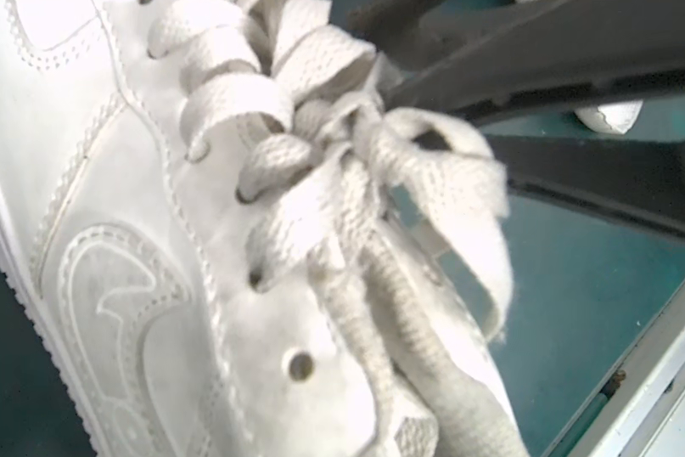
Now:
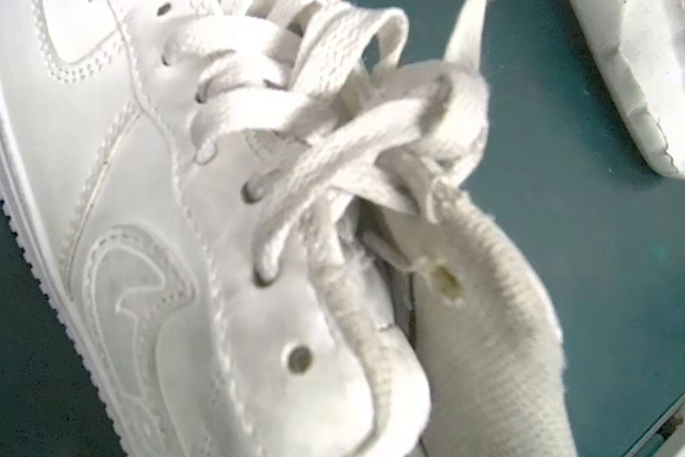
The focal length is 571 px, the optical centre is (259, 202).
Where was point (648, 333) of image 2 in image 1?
[587, 297]
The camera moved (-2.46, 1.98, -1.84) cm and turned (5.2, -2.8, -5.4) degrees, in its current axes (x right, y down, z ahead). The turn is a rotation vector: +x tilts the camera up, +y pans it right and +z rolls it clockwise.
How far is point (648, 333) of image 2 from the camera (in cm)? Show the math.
In image 1: (587, 297)
Lens distortion: small, but non-square pixels can throw off triangulation
Depth: about 25.3 cm
